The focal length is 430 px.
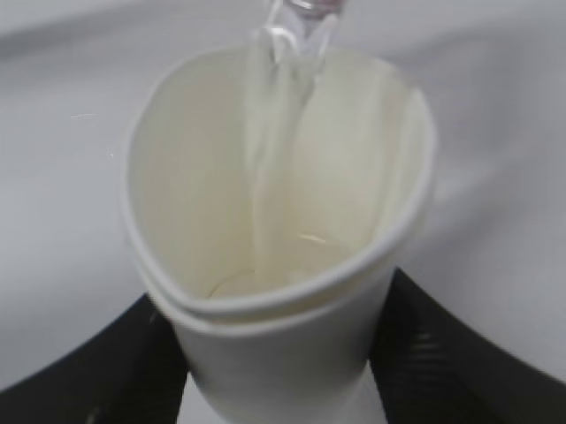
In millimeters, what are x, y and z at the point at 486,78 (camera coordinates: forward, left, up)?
(308, -142, 83)

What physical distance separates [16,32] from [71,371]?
461 millimetres

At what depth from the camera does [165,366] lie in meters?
0.089

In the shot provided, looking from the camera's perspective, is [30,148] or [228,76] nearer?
[228,76]

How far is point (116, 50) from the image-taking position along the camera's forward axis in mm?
382

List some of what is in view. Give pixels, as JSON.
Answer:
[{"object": "cup", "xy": [273, 344]}]

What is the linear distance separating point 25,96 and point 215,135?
0.307 m

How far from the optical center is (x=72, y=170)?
0.281 metres

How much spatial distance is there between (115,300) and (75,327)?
2.0 cm

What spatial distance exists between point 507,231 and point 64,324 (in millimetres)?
221

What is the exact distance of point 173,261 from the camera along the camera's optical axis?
0.111 m

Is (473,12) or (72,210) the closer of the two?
(72,210)

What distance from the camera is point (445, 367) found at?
7.1 centimetres

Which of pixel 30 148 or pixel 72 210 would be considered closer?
pixel 72 210

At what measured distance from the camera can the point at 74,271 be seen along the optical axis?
22.8 centimetres

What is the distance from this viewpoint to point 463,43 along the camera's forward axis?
340 mm

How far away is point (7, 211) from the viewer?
0.856 ft

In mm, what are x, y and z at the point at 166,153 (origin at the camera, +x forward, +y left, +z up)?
(100, 27, 10)
